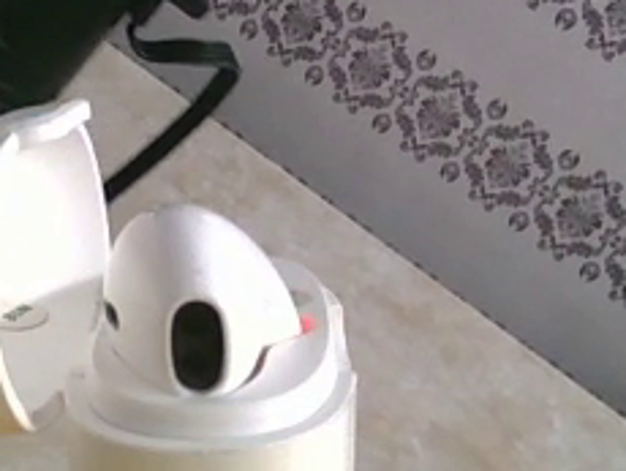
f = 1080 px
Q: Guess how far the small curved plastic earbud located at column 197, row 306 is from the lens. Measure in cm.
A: 7.0 cm
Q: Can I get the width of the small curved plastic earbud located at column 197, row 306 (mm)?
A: 13 mm
